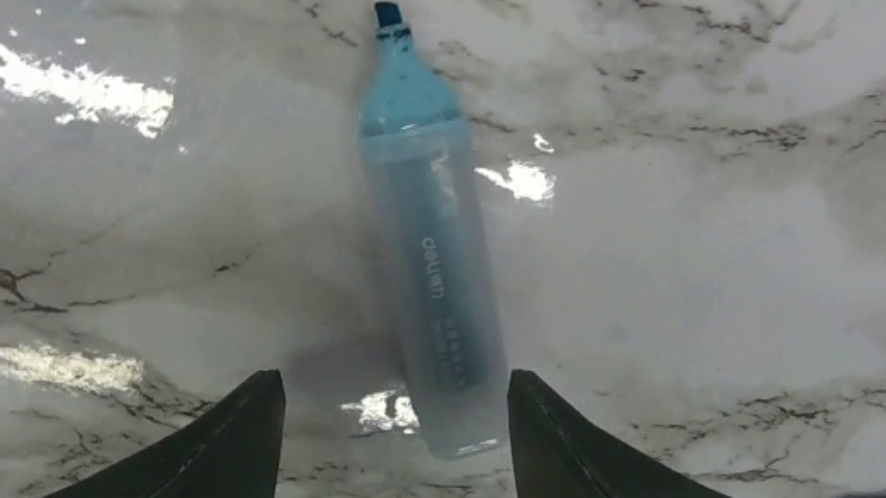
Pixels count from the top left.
Hey, how wide's the light blue pen near (415,133)?
A) 2.5 inches
B) 0.5 inches
C) 0.9 inches
D) 1.5 inches
C
I'd like the distance from the camera to the light blue pen near (415,133).
A) 11.2 inches
B) 5.6 inches
C) 7.9 inches
D) 15.8 inches
B
Measure longest side of the light blue pen near (415,133).
A) 2.0 inches
B) 4.2 inches
B
